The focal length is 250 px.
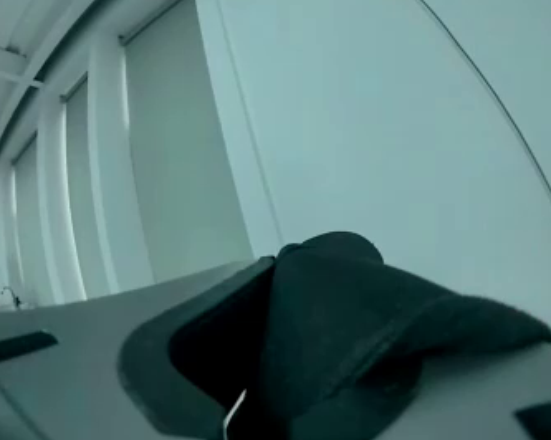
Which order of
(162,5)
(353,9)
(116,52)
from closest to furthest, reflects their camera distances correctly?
(353,9)
(162,5)
(116,52)

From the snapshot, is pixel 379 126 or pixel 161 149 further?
pixel 161 149

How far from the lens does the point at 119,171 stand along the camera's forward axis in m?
1.21

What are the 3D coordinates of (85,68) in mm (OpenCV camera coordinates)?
(-1463, -1027, 1367)

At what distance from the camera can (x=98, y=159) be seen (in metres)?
1.11

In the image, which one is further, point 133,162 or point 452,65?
point 133,162

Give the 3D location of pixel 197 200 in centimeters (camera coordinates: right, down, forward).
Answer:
(-34.5, -7.5, 109.4)

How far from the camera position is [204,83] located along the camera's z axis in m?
1.00

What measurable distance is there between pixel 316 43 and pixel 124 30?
1.42 m

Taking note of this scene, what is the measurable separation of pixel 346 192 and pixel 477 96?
43.9 cm

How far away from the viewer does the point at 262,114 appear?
0.73 metres

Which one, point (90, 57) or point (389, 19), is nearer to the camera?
point (389, 19)

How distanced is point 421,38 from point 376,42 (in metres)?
0.13

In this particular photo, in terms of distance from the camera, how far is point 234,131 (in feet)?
2.51

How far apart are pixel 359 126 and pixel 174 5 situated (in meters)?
1.32

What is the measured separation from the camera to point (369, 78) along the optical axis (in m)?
0.58

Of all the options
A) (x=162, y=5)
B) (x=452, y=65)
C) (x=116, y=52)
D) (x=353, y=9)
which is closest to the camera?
(x=452, y=65)

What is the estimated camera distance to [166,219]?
3.931 ft

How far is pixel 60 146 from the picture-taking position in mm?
1651

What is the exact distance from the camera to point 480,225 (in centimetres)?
54.2

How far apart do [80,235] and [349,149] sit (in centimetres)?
197.1

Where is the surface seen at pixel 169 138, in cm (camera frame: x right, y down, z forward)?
(-52.7, -38.0, 112.5)

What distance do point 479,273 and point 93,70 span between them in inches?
77.02
